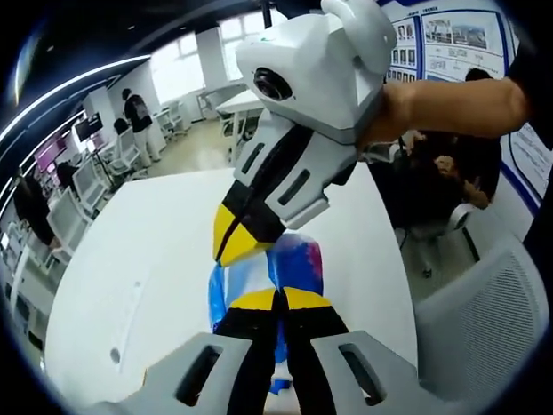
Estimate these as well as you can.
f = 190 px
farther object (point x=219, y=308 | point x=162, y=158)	Point x=162, y=158.
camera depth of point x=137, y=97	208 centimetres.
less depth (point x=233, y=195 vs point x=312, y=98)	Point x=312, y=98.
